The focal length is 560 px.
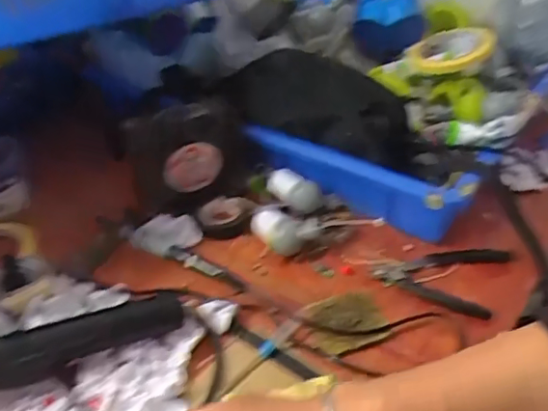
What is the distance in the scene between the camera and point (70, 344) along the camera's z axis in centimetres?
46.1

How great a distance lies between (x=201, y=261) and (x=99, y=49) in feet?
1.202

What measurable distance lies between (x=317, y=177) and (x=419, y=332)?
203 millimetres

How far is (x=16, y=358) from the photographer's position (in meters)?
0.446

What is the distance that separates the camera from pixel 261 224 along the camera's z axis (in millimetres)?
604

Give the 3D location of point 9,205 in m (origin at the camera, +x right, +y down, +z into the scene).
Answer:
(-0.308, -0.001, 0.646)

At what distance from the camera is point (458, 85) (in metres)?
0.744

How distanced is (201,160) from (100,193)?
21.9 centimetres

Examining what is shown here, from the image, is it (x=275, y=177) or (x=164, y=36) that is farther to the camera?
(x=164, y=36)

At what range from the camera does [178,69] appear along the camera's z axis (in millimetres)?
758

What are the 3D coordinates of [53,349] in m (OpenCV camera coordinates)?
(-0.181, 0.118, 0.456)

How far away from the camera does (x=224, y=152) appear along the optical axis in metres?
0.630

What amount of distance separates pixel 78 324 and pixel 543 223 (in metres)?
0.516

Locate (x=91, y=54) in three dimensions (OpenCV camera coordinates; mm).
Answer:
(-246, -203, 749)

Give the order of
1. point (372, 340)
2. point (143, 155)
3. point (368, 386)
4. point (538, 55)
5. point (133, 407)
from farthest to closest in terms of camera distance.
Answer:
point (538, 55) → point (143, 155) → point (372, 340) → point (133, 407) → point (368, 386)

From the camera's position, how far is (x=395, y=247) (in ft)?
1.957

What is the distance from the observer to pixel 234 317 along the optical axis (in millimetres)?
527

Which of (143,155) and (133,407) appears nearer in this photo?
(133,407)

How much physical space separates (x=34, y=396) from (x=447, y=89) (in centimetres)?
60.9

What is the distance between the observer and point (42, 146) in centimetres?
78.3

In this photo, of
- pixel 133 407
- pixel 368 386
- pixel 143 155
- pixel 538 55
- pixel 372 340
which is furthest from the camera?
pixel 538 55

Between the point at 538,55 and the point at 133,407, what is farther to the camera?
the point at 538,55
